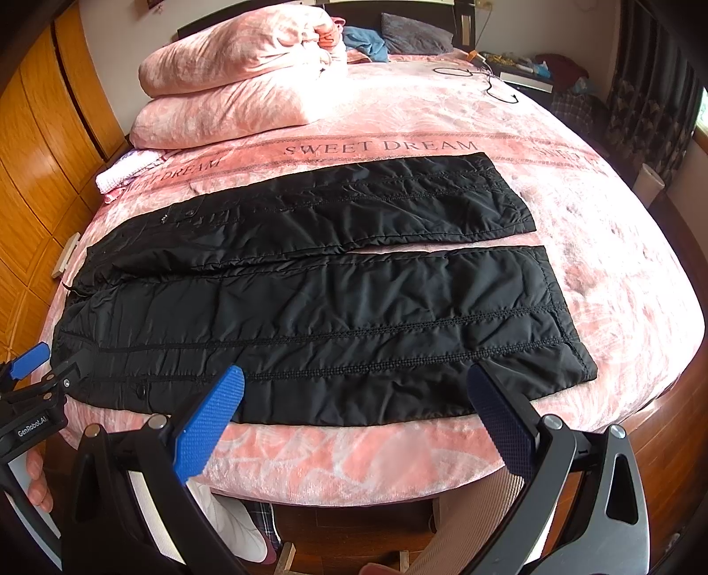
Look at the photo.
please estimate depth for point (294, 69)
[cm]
It's 52.9 centimeters away.

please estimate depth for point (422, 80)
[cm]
It's 77.4 centimeters away.

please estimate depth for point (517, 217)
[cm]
It's 33.6 centimeters away.

